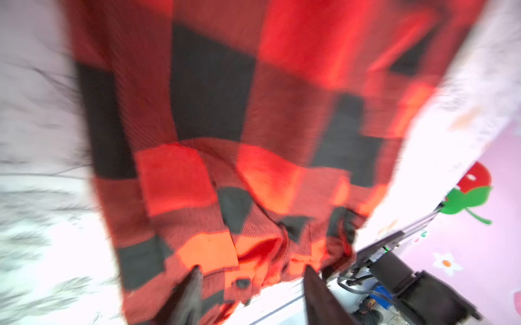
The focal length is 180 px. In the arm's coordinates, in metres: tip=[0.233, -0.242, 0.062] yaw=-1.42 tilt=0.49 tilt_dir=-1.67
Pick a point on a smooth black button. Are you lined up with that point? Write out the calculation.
Smooth black button: at (243, 282)
Where the gripper would land: (230, 225)
Gap right in the image ≈ 0.006 m
Gap up in the image ≈ -0.064 m
Image right, in the arm's axes = (cos(yaw), sin(yaw)) = (cos(-1.42), sin(-1.42)) = (0.150, -0.989)
Image up, in the arm's axes = (-sin(yaw), cos(yaw)) = (0.989, 0.150)
Move = gap right × image right + gap up × image up = 0.006 × (0.150, -0.989) + (-0.064) × (0.989, 0.150) = (-0.062, -0.016) m
New position = tip + move = (0.233, -0.242) + (-0.062, -0.016) = (0.171, -0.258) m
Distance to move = √((-0.062)² + (-0.016)²) = 0.064 m
Lined up (within 0.02 m)? 0.064 ≥ 0.02, so no
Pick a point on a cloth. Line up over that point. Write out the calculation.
Cloth: at (252, 105)
Where the gripper would land: (230, 225)
Gap right in the image ≈ 0.018 m
Gap up in the image ≈ 0.068 m
Image right, in the arm's axes = (cos(yaw), sin(yaw)) = (cos(-1.42), sin(-1.42)) = (0.150, -0.989)
Image up, in the arm's axes = (-sin(yaw), cos(yaw)) = (0.989, 0.150)
Move = gap right × image right + gap up × image up = 0.018 × (0.150, -0.989) + 0.068 × (0.989, 0.150) = (0.070, -0.008) m
New position = tip + move = (0.233, -0.242) + (0.070, -0.008) = (0.303, -0.250) m
Distance to move = √(0.070² + (-0.008)²) = 0.070 m
Lined up already (within 0.02 m)? 0.070 ≥ 0.02, so no
